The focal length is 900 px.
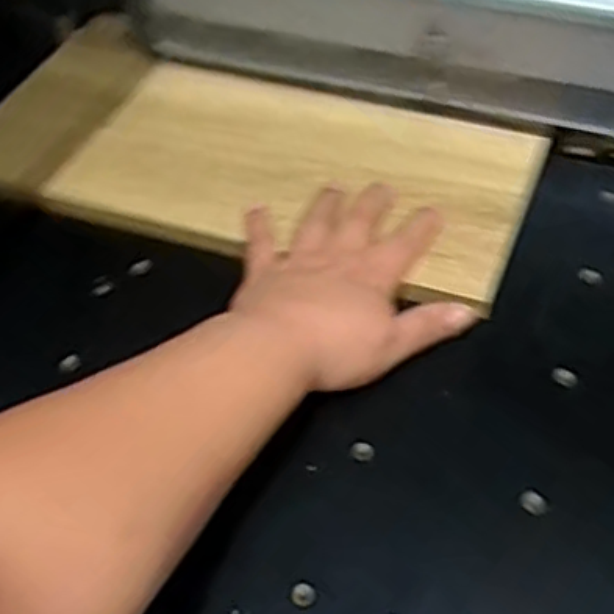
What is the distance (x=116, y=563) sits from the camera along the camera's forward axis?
0.330 m

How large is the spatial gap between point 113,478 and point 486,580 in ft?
0.567

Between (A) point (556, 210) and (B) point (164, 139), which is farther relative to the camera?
(B) point (164, 139)

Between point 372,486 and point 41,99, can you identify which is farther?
point 41,99

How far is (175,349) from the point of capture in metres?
0.405

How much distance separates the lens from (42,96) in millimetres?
655

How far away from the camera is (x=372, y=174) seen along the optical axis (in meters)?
0.545

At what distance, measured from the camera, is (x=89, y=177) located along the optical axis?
585 millimetres

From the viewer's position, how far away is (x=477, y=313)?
0.483 metres

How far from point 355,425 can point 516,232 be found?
0.514 feet

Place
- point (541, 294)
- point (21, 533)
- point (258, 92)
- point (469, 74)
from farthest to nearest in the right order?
point (258, 92)
point (469, 74)
point (541, 294)
point (21, 533)

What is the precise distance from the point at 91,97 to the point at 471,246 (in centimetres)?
30.6

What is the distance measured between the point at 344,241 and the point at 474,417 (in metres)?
0.123

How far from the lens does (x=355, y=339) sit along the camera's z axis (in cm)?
44.3

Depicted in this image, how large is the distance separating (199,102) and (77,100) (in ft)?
0.346

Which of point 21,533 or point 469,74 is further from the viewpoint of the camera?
point 469,74

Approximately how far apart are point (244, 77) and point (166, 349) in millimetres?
290

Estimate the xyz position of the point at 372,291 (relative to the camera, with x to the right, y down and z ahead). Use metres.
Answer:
(0.035, -0.008, 0.474)

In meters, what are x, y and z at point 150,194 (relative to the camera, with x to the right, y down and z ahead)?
(-0.097, -0.070, 0.565)

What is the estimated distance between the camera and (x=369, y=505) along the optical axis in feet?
1.382

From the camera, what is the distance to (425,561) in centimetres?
40.4

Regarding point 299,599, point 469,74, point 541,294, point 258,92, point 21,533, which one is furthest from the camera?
point 258,92

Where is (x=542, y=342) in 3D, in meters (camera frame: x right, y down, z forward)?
(0.125, 0.019, 0.474)
